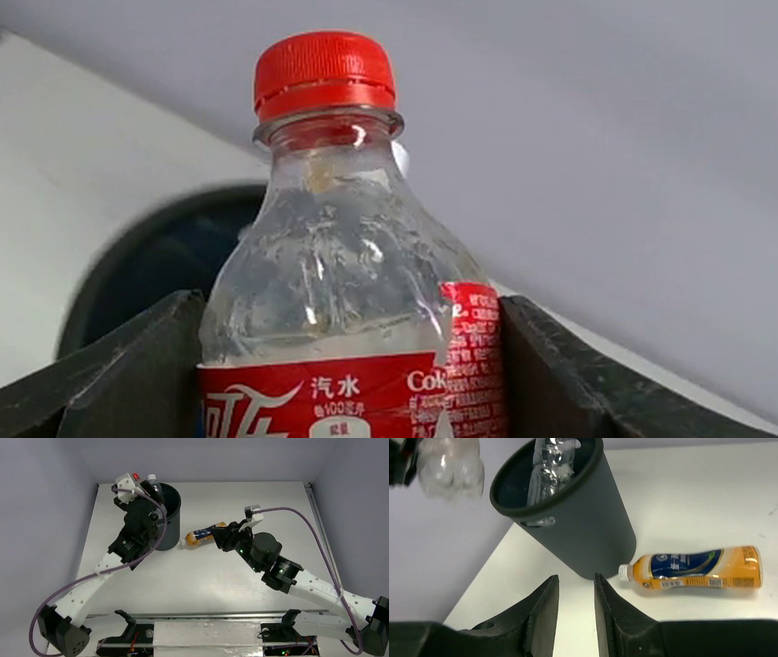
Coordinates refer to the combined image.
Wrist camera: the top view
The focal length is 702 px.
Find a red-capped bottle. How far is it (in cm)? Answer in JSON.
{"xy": [331, 241], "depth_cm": 13.1}
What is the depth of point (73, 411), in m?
0.085
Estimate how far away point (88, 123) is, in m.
0.622
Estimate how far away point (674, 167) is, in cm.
57.2
